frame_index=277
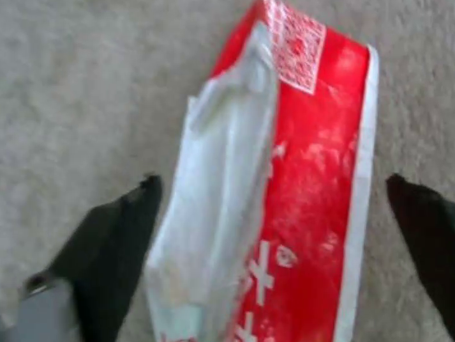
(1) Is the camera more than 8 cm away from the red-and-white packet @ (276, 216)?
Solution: Yep
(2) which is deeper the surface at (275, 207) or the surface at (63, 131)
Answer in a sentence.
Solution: From the camera's viewpoint, the farther of the surface at (275, 207) and the surface at (63, 131) is the surface at (63, 131).
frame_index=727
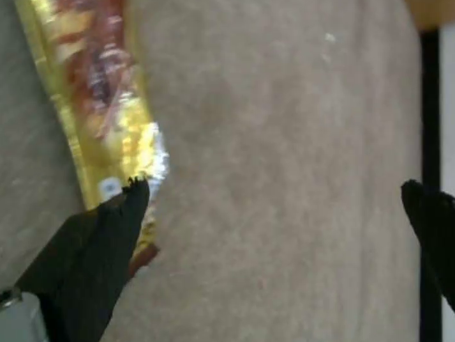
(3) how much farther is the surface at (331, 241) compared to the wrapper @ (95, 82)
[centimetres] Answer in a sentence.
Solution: The surface at (331, 241) is farther from the camera than the wrapper @ (95, 82) by 21.4 cm.
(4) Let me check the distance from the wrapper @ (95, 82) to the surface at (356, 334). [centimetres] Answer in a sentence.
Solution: The distance from the wrapper @ (95, 82) to the surface at (356, 334) is 43.2 cm.
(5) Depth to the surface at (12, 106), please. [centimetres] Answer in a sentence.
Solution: Measured from the camera, the surface at (12, 106) is 17.2 cm away.
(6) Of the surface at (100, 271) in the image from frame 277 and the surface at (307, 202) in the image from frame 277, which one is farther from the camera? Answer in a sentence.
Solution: For the surface at (307, 202) in the image from frame 277 versus the surface at (100, 271) in the image from frame 277, the deeper object is the surface at (307, 202) in the image from frame 277.
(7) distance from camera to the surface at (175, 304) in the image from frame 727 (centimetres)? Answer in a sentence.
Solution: Relative to the camera, the surface at (175, 304) in the image from frame 727 sits at a depth of 23.2 cm.
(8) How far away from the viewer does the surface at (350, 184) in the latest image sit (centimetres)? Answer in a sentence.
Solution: The distance from the camera to the surface at (350, 184) in the latest image comes out to 45.2 cm.
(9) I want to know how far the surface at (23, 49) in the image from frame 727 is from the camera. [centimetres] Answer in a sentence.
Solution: The surface at (23, 49) in the image from frame 727 sits 17.8 cm from the camera.
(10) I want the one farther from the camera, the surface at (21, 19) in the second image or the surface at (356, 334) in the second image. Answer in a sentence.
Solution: Of the surface at (21, 19) in the second image and the surface at (356, 334) in the second image, the more remote from the camera is the surface at (356, 334) in the second image.
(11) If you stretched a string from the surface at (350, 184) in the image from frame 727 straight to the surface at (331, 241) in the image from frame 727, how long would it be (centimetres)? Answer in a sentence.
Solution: The distance separating the surface at (350, 184) in the image from frame 727 and the surface at (331, 241) in the image from frame 727 is roughly 8.9 cm.
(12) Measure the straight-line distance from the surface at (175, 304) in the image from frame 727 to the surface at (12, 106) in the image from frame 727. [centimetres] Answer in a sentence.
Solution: The estimated distance from the surface at (12, 106) in the image from frame 727 to the surface at (175, 304) in the image from frame 727 is 13.8 cm.
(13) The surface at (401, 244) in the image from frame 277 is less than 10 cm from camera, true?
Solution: Nope
